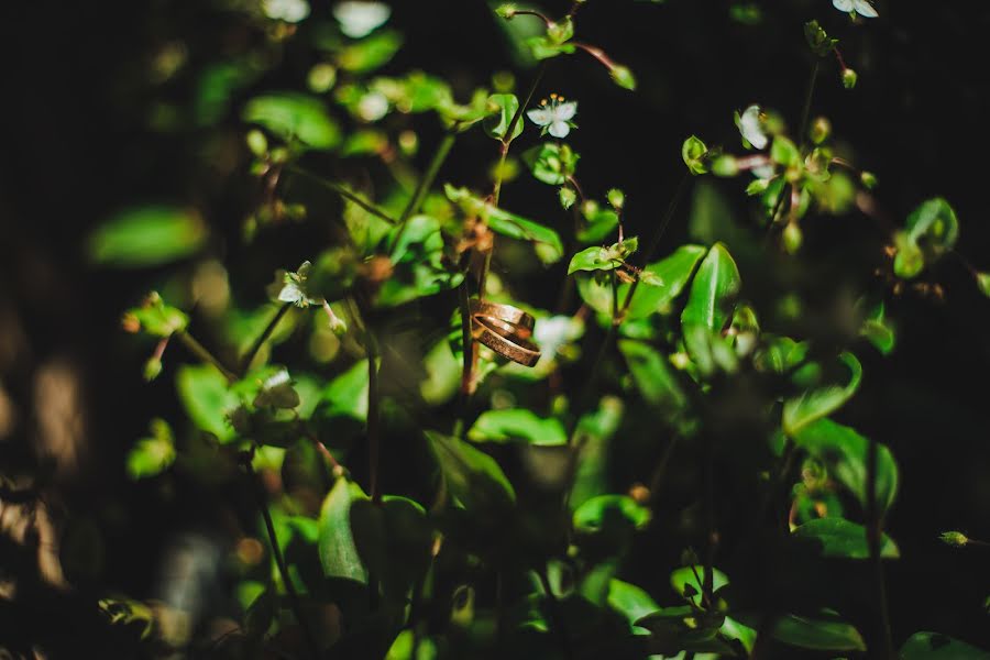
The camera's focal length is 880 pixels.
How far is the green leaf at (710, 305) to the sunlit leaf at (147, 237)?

Around 20.2cm, point to point.

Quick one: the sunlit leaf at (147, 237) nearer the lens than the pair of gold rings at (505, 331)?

No

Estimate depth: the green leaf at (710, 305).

I'd say 23.2cm.

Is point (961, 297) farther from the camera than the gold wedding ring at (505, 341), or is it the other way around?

Point (961, 297) sits farther back.

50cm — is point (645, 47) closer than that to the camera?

Yes

